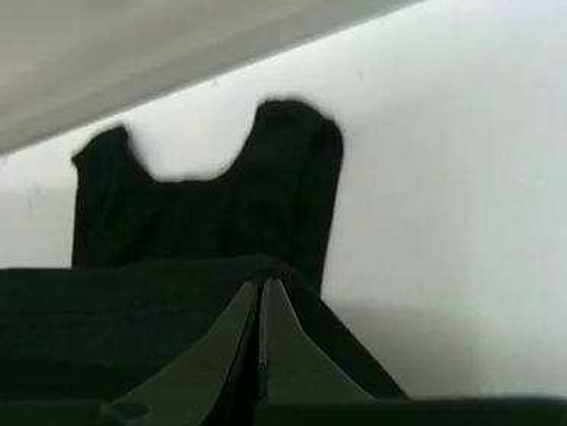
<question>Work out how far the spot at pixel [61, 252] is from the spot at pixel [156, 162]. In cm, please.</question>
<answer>12.5cm</answer>
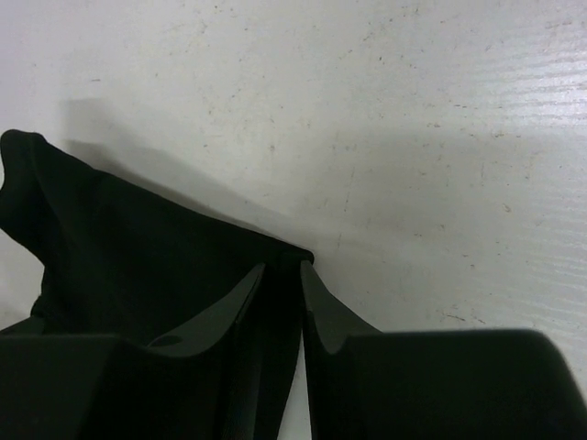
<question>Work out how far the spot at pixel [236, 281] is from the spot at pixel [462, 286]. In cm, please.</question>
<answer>10.2cm</answer>
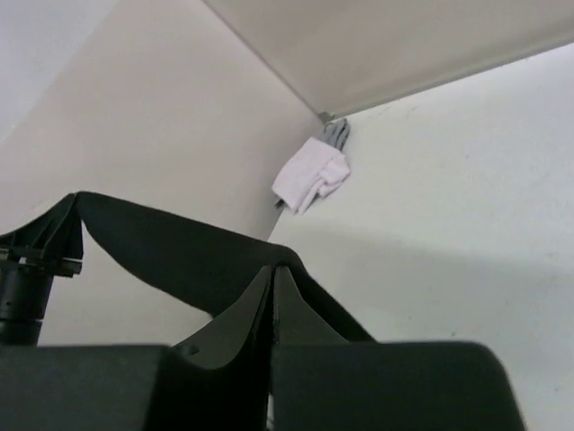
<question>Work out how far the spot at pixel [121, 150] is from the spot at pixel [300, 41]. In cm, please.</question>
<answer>46.6cm</answer>
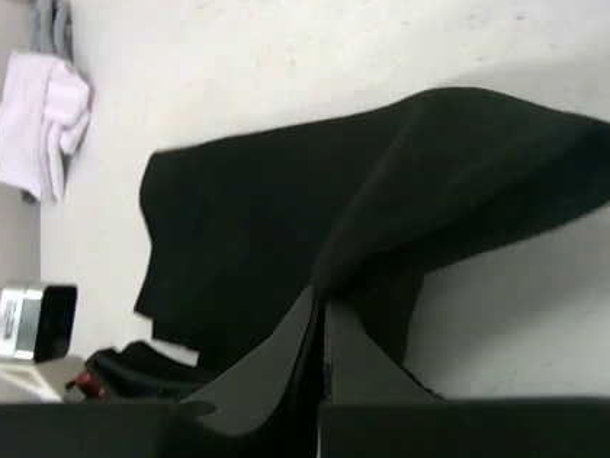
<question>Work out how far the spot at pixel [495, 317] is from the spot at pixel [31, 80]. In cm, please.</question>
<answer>63.4cm</answer>
